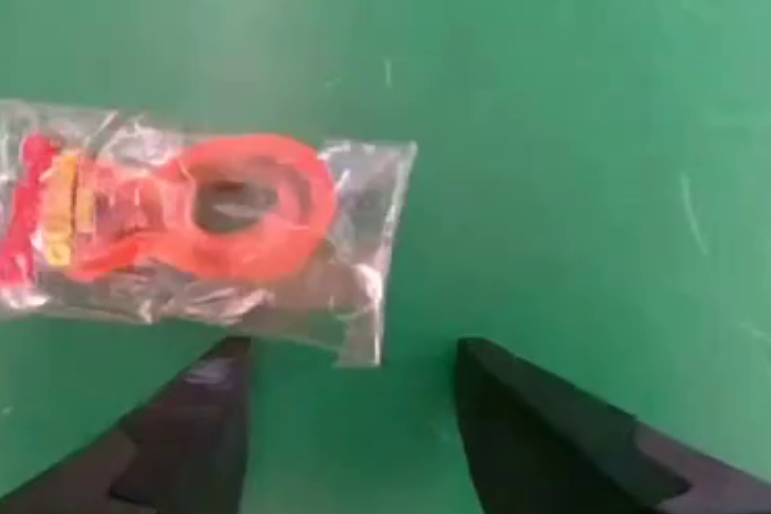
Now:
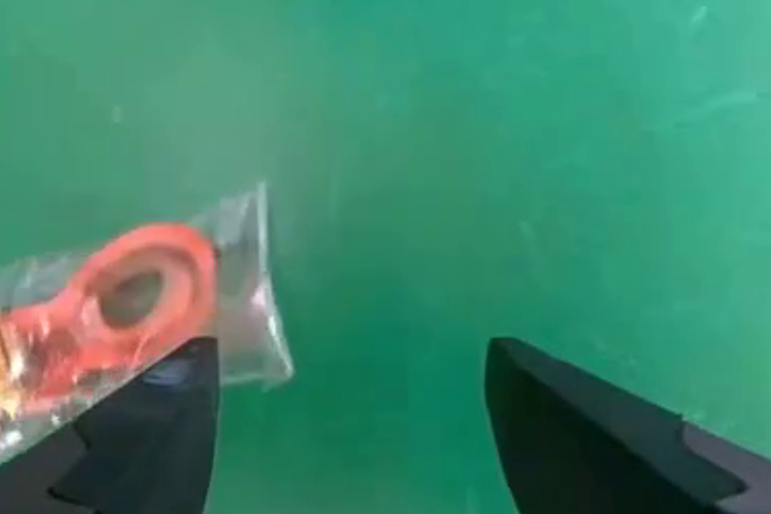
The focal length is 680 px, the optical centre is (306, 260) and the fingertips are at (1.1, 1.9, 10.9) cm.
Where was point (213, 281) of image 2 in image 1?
[323, 224]
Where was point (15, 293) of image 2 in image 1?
[105, 141]
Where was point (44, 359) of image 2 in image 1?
[113, 229]
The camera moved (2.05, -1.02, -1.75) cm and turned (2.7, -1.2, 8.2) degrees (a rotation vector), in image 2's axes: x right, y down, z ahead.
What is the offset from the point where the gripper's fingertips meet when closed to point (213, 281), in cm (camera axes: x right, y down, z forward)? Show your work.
Match in image 1: (323, 224)
Lens distortion: small
Without the rotation = (323, 224) rotated by (-2.7, 1.2, -8.2) degrees = (334, 253)
Disparity in x = 334 - 213 = 121 px
Pixels from centre = 334 - 306 = 28 px
Depth = (focal length * move right - pixels from centre * move ahead) / disparity = (680 * 2.05 - 28 * (-1.75)) / 121 = (1394 - (-49)) / 121 = 1443 / 121 = 11.9 cm
Right of the camera = (x - centre x) * depth / focal length = (213 - 306) * 11.9 / 680 = -1.6 cm
Down from the camera = (y - centre y) * depth / focal length = (281 - 260) * 11.9 / 680 = 0.4 cm
From the fingertips = (right, down, depth) - fingertips = (-1.6, 0.4, 11.9) - (1.1, 1.9, 10.9) = (-2.7, -1.5, 1.0) cm
Between the fingers? maybe
